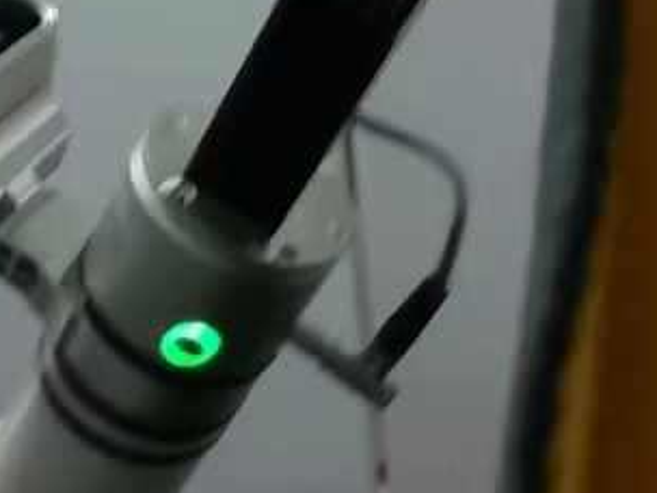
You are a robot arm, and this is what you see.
[request] What's the camera's distance to pixel (483,42), in cm? Number only.
[reply] 70.7
[request] I'd like the distance from the camera to pixel (508,238). In cm, please. Number only.
[reply] 70.8
[request] Can you tell how far pixel (262,435) is from the camera, in cm? Number only.
[reply] 69.2
[request] Please report the distance between the lens and pixel (439,351). In cm, please. Number only.
[reply] 70.3
